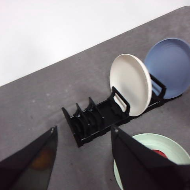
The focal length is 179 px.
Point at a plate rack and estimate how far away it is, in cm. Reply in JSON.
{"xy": [97, 118], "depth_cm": 61.1}
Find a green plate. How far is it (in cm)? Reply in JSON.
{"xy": [170, 143], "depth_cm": 50.8}
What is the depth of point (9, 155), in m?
0.606
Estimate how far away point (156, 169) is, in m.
0.069
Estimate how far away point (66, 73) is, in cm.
84.3
